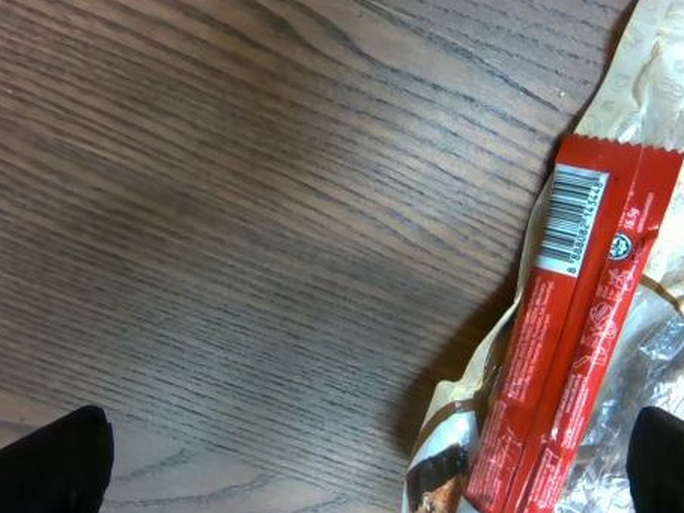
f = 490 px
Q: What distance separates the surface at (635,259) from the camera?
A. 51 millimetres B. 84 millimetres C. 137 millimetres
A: C
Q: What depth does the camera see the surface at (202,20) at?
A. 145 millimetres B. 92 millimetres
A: A
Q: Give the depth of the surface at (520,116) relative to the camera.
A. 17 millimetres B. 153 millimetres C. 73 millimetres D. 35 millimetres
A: B
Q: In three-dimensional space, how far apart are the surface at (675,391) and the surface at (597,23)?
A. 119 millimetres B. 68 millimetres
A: A
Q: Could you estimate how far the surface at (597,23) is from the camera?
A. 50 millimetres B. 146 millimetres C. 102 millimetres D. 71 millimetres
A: B
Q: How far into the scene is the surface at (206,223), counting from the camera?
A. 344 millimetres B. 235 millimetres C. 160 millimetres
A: C
